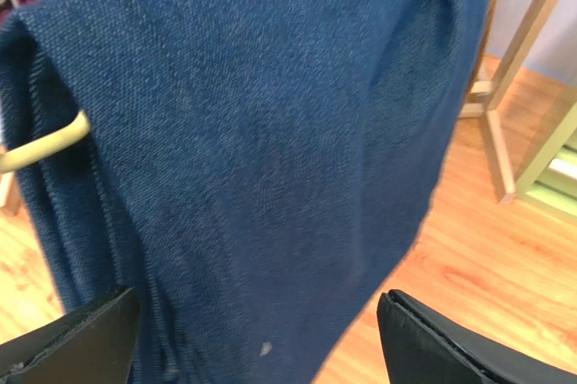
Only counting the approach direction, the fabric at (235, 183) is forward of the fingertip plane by 0.5 inches.
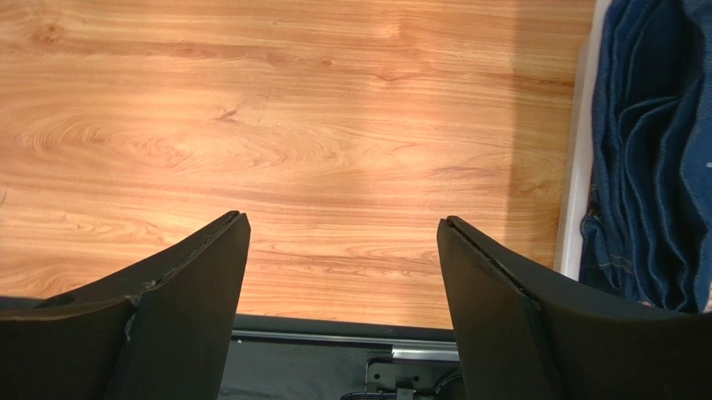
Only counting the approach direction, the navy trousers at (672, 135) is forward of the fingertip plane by 3.8 inches.
